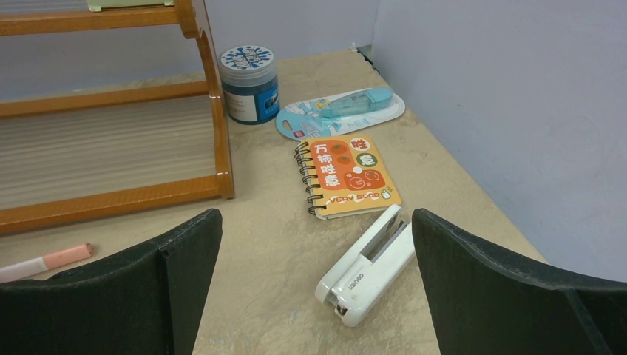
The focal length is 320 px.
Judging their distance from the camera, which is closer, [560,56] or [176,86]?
[560,56]

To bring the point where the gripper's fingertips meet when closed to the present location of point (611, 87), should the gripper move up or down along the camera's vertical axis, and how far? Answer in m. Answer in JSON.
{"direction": "up", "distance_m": 0.086}

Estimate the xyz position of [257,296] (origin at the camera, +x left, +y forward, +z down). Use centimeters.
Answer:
(4.7, 24.6, 8.7)

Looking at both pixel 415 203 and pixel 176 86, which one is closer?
pixel 415 203

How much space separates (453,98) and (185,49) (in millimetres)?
366

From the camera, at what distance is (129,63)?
1.420 ft

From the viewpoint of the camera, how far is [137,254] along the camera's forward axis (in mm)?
91

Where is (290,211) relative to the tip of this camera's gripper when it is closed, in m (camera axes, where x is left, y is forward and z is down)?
(0.025, 0.151, 0.012)

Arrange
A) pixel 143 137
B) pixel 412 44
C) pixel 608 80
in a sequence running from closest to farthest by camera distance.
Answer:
pixel 608 80 < pixel 143 137 < pixel 412 44

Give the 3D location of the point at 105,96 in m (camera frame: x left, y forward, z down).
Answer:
(0.254, 0.376, -0.102)

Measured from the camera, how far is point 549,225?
306 mm

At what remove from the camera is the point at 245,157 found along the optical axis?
34.9 cm

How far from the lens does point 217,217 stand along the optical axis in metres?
0.144

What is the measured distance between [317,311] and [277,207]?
0.104 m

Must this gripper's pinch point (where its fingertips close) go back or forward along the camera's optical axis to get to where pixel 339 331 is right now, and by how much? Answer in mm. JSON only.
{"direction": "forward", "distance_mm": 80}

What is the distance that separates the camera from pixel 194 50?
45.0 cm

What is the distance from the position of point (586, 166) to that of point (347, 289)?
0.742 feet

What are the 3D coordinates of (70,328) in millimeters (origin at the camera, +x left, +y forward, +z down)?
(47, 60, 28)

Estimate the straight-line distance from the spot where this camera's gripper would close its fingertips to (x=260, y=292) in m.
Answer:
0.128

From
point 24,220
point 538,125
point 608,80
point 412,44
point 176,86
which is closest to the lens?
point 608,80

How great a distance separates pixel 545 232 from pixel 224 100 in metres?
0.367

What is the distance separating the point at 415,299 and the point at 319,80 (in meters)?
0.325

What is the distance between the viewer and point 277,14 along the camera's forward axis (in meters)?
0.460

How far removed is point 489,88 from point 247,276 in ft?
1.017

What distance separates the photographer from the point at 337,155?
33.7 cm

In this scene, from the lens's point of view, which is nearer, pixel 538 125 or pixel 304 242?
pixel 304 242

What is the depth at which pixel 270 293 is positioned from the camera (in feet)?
0.814
